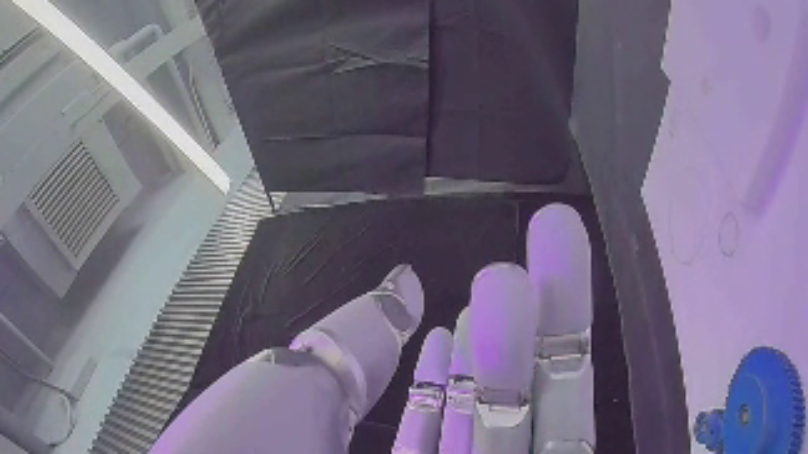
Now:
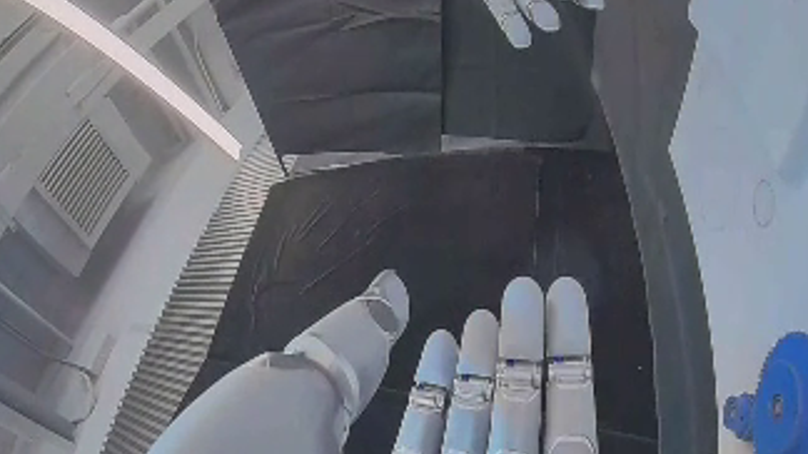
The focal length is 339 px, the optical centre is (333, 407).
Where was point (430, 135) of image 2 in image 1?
[414, 178]
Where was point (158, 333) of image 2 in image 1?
[141, 359]
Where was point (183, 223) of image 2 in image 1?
[169, 252]
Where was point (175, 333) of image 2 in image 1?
[158, 360]
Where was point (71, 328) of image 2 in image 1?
[52, 348]
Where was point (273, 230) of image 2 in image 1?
[258, 264]
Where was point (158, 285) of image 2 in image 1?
[142, 312]
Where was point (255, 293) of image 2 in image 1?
[239, 325]
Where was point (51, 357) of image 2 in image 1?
[30, 377]
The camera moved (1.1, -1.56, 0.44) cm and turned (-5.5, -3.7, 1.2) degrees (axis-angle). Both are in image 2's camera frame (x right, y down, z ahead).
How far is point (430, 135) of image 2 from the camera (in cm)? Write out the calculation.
Match in image 1: (414, 178)
Lens distortion: too large to triangulate
Depth by eye ~ 99.9 cm
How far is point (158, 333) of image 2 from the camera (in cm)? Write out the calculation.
Match in image 1: (141, 359)
Lens distortion: too large to triangulate
Depth by eye ~ 129.4 cm
